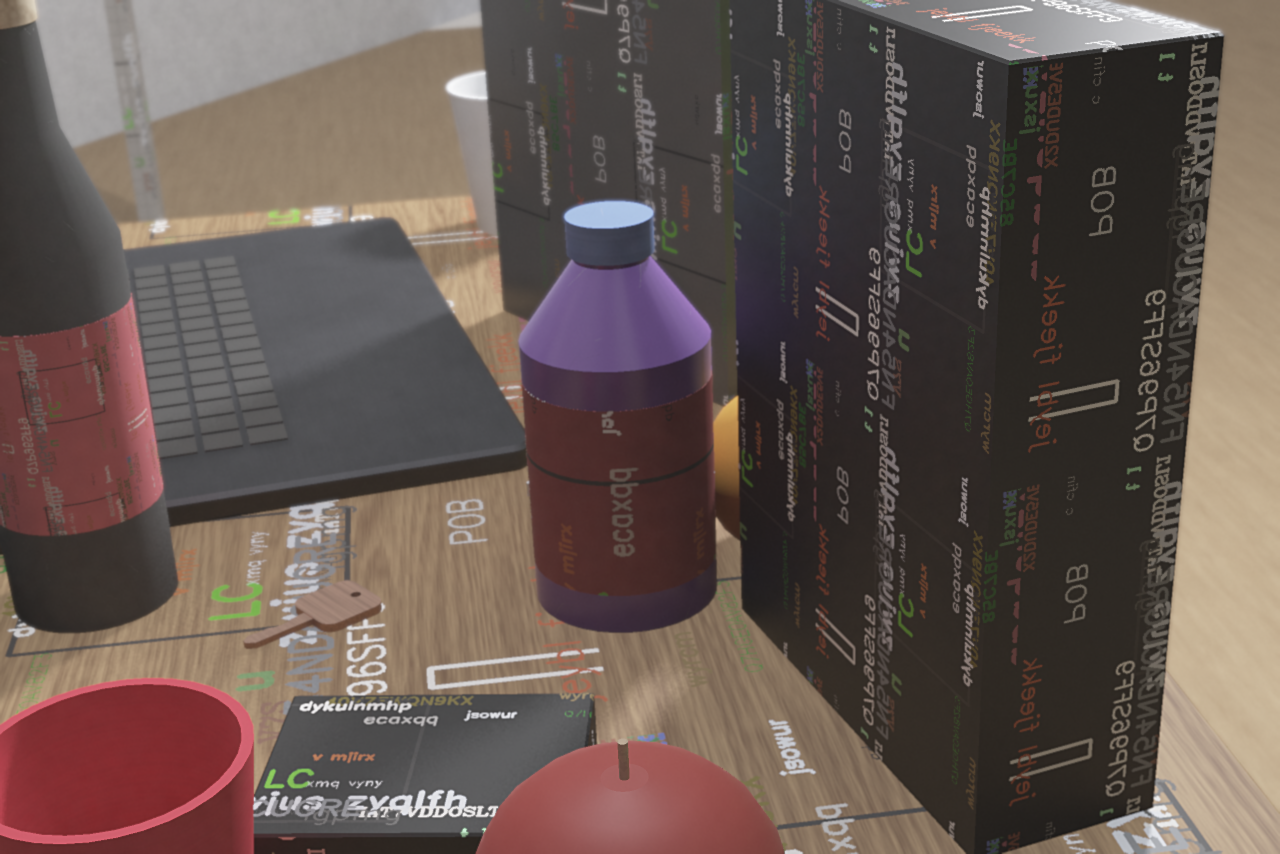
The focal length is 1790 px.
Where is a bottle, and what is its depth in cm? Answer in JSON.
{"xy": [619, 433], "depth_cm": 60.0}
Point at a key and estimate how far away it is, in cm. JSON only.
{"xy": [324, 612], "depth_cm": 64.7}
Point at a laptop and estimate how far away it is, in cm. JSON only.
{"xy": [309, 371], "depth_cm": 83.8}
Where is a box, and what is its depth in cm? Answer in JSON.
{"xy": [407, 768], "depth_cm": 51.2}
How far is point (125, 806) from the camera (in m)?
0.470
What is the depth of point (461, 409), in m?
0.790
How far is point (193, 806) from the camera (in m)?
0.412
